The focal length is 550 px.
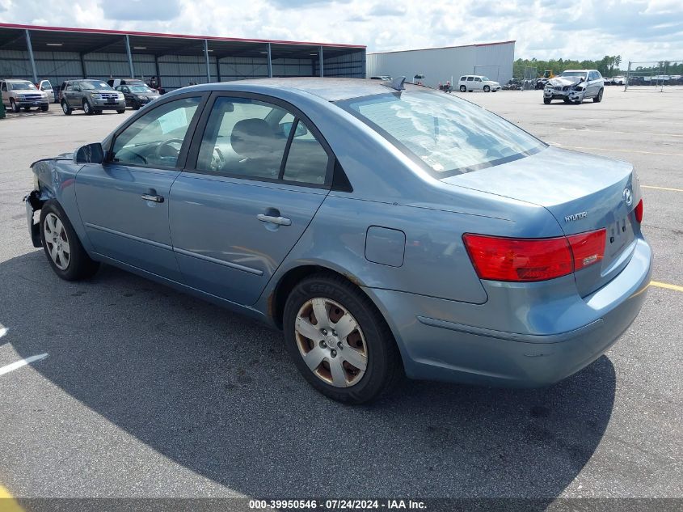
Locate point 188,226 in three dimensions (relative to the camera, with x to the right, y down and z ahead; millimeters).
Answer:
(-934, -183, 3383)

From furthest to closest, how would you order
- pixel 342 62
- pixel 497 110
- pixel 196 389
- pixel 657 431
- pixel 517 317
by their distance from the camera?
pixel 342 62
pixel 497 110
pixel 196 389
pixel 657 431
pixel 517 317

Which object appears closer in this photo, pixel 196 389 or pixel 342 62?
pixel 196 389

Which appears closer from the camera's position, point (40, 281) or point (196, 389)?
point (196, 389)

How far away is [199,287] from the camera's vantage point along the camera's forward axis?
11.6ft

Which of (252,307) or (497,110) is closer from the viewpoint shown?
(252,307)

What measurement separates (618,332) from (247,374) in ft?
6.55

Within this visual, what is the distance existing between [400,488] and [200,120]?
2415 millimetres

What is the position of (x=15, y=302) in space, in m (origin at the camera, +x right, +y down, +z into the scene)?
(-2.55, 0.37, 4.34)

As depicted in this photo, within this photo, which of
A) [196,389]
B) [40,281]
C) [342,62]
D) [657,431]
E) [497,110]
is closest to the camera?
[657,431]

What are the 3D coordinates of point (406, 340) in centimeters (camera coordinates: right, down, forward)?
(30, 39, 254)

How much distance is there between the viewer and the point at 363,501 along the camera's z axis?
2277 mm

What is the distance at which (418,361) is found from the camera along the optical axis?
256 centimetres

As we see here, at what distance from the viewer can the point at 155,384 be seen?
3.17 m

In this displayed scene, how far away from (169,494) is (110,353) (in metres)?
1.47

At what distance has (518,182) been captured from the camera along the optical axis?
2.53 m

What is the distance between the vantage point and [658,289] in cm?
431

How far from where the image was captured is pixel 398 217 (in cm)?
247

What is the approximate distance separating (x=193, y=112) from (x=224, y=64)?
199 ft

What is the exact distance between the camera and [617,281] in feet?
8.59

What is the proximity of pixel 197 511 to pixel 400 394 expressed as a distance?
1.23 m

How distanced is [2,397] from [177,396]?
99 cm

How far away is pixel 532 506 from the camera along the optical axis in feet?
7.27
